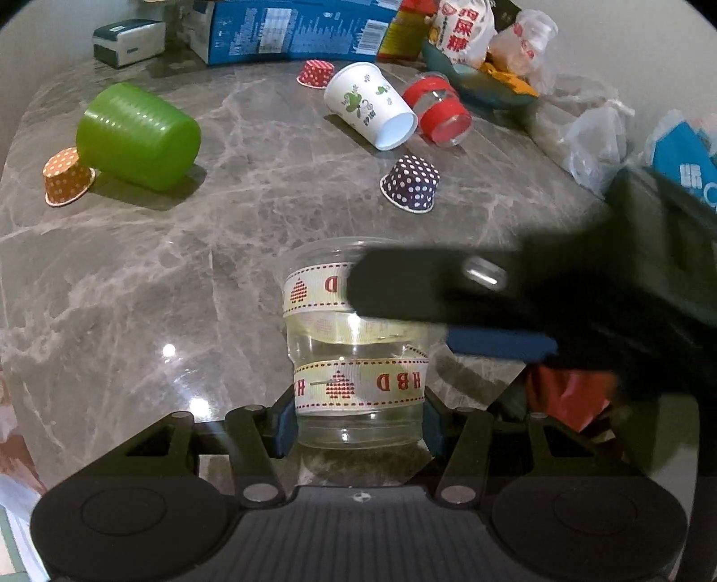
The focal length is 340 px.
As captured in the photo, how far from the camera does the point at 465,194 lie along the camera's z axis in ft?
1.00

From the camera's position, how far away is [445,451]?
0.10 meters

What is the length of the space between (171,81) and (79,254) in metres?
0.28

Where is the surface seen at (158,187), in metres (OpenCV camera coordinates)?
(-0.139, -0.091, 0.191)

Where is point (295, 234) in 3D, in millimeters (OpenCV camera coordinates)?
(-41, -55, 215)

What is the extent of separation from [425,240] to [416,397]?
6.20 inches

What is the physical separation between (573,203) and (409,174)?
33.7 cm

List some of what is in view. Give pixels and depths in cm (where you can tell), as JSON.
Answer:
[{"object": "red-banded clear cup", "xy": [437, 110]}, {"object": "clear plastic cup", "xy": [359, 354]}, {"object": "white paper cup", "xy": [372, 105], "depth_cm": 25.8}, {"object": "green cup", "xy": [139, 134], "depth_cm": 15.5}, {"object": "marble table", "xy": [135, 278], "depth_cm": 16.5}]

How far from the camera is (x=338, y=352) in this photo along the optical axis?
121 mm

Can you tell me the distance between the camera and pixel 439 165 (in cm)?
31.8

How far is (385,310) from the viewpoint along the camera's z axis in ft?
0.27

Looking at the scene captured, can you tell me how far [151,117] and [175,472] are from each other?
8.31 inches

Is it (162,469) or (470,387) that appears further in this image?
(470,387)

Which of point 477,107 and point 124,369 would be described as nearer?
point 124,369

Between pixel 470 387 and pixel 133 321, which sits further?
pixel 470 387

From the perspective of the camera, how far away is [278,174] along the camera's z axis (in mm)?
240

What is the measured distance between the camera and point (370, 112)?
0.856 ft

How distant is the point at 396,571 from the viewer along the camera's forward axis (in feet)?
0.13
